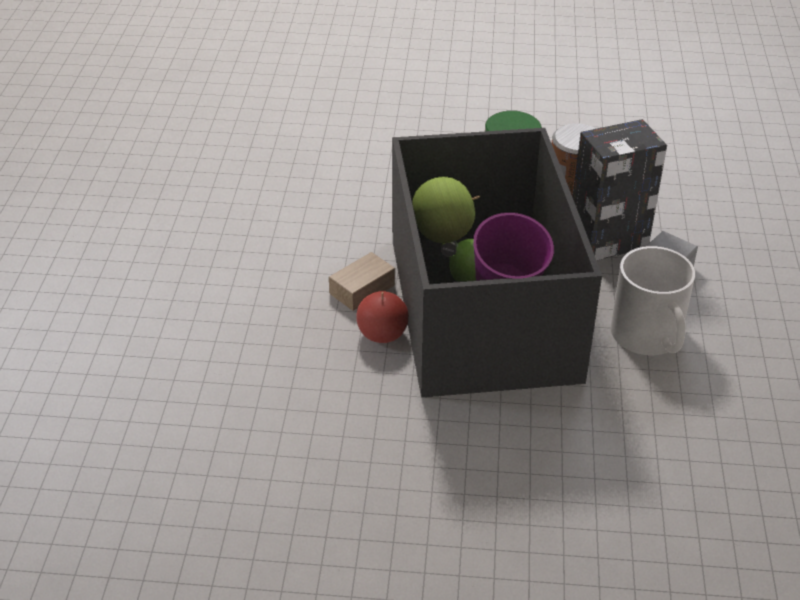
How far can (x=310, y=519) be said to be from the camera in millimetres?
1269

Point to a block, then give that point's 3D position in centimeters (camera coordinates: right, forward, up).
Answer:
(361, 280), at (-4.9, 151.8, 2.5)

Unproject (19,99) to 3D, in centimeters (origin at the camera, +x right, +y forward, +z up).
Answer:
(-61.1, 189.9, 32.2)

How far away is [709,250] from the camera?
5.300 ft

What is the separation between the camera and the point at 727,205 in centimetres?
169.3

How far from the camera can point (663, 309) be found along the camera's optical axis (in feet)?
4.627

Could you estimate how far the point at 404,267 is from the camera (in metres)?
1.485

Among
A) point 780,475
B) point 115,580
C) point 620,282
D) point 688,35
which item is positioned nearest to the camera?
point 115,580

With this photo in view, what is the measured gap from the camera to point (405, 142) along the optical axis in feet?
4.970

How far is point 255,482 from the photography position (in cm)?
130.7

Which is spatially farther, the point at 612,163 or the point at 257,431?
the point at 612,163

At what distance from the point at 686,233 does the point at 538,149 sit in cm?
25.9

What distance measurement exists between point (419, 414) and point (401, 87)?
2.388ft

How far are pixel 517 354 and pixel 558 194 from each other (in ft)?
0.716

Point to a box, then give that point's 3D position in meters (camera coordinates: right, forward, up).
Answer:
(618, 186), at (0.281, 1.523, 0.146)

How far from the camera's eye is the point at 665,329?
4.703 ft

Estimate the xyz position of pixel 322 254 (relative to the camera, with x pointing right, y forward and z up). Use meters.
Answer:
(-0.105, 1.606, 0.062)

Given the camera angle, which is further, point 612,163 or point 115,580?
point 612,163

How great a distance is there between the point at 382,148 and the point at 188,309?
0.442 m
